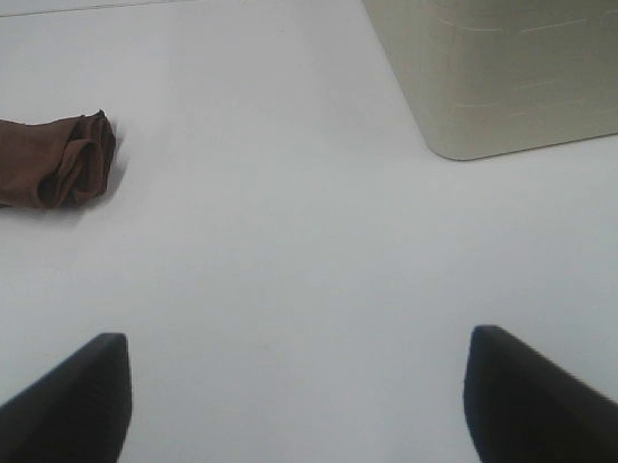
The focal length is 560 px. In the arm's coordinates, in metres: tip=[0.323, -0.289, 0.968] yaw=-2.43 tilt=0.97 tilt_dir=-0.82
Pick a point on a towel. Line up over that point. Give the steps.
Towel: at (27, 160)
Where the gripper would land: below the image
Error right in the image ~ -0.229 m
Error up in the image ~ 0.274 m
Image right, in the arm's axes = (cos(yaw), sin(yaw)) = (cos(-2.43), sin(-2.43)) = (-0.757, -0.653)
Image up, in the arm's axes = (-sin(yaw), cos(yaw)) = (0.653, -0.757)
Move = error right * image right + error up * image up = -0.229 * (-0.757, -0.653) + 0.274 * (0.653, -0.757) = (0.352, -0.058) m
New position = tip + move = (0.323, -0.289) + (0.352, -0.058) = (0.675, -0.347) m
Length of the move = sqrt(0.352**2 + (-0.058)**2) = 0.357 m
Lined up already (within 0.02 m)? 0.357 >= 0.02, so no
